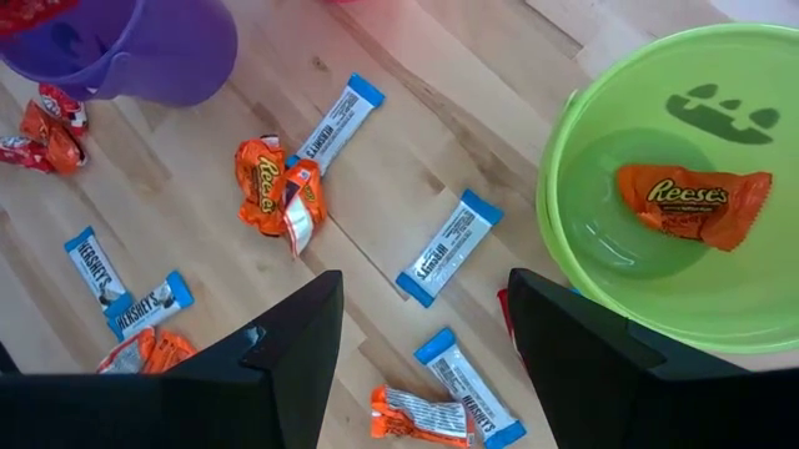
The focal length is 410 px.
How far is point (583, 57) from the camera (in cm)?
29.8
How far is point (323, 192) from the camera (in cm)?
34.5
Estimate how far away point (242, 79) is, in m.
0.37
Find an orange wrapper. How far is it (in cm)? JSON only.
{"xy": [697, 206], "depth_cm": 25.7}
